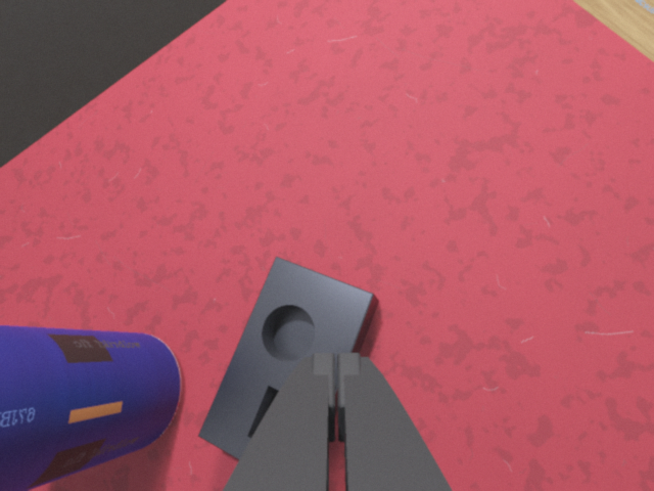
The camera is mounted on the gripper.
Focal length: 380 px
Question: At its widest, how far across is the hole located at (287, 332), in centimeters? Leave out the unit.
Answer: 2.2

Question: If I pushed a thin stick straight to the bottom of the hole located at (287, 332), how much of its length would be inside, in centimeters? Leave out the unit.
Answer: 1.3

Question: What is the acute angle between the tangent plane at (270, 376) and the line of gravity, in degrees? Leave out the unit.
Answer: 90

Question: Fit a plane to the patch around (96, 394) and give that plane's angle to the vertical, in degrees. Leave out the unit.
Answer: 0

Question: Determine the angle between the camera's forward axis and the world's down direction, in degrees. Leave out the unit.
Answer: 19

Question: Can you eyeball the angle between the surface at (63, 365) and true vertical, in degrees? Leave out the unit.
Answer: 0

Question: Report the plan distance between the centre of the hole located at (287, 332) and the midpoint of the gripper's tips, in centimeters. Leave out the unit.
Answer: 2.7

